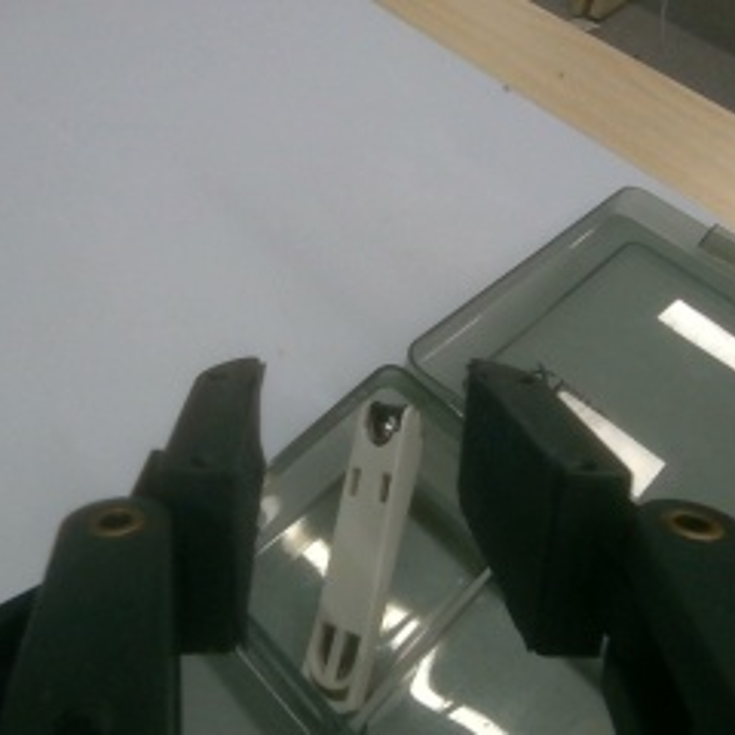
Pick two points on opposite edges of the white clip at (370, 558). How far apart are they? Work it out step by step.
Actual span ≈ 1.4 cm
Endpoints: (333, 550), (393, 563)
Apparent span = √((393 − 333)² + (563 − 550)²) = 61 px
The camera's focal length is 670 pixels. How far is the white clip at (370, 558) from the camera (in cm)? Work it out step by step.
Depth = focal length × actual span / apparent span = 670 × 1.4 / 61 = 15.4 cm
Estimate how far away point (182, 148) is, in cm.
25.7
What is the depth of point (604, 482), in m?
0.071
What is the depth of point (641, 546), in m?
0.066
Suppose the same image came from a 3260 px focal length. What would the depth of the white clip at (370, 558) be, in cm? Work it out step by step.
Depth = focal length × actual span / apparent span = 3260 × 1.4 / 61 = 74.8 cm
